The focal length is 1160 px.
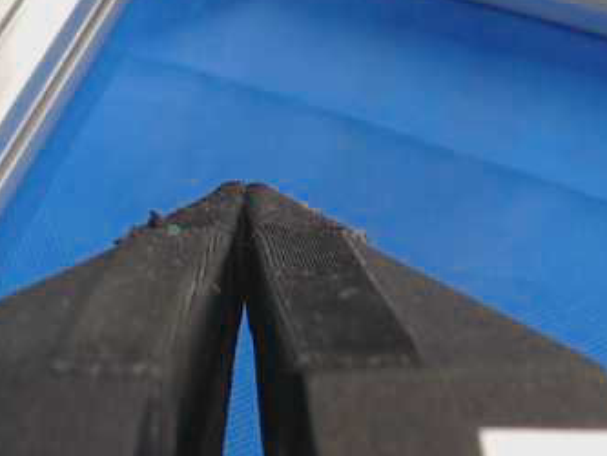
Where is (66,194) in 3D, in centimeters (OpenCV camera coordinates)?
(-5.7, -0.8, 27.8)

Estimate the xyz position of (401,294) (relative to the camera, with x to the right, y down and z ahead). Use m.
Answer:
(0.008, 0.005, 0.095)

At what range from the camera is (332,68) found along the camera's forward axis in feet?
1.02

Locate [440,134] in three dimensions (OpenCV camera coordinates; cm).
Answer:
(3.5, -2.4, 30.3)

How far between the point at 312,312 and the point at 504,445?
26mm

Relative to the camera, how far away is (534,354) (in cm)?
8.0

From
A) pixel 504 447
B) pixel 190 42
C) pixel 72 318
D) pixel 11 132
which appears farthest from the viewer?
pixel 190 42

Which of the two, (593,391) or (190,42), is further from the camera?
(190,42)

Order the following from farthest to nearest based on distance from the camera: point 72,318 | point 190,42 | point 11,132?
point 190,42, point 11,132, point 72,318

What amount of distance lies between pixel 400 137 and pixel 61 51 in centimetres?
8.9

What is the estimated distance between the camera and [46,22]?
27.6cm

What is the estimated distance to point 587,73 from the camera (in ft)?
1.05

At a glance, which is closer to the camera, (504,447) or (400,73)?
(504,447)

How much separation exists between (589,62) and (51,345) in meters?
0.27

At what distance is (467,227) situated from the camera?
0.29m

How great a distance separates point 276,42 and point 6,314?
0.764 ft

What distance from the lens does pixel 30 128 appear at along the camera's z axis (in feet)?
0.91

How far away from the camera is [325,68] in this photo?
1.022 ft

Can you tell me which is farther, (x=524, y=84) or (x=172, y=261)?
(x=524, y=84)

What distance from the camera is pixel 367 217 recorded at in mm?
285

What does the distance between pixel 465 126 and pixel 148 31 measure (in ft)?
0.29

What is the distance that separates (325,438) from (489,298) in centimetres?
21.1

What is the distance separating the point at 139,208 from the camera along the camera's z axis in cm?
27.8
